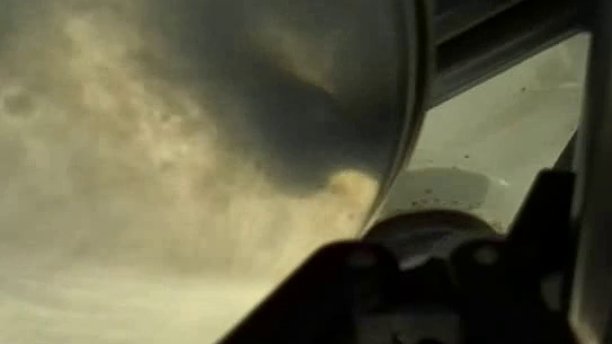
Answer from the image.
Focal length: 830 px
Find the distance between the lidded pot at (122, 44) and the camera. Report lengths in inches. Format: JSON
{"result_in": 4.7}

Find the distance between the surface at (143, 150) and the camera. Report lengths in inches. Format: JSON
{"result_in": 5.3}

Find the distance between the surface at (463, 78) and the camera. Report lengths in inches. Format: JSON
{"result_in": 9.5}

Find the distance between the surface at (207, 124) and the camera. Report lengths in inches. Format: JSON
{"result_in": 5.2}

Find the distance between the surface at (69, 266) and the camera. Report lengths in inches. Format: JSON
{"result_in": 5.9}

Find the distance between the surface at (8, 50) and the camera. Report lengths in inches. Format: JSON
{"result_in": 4.7}

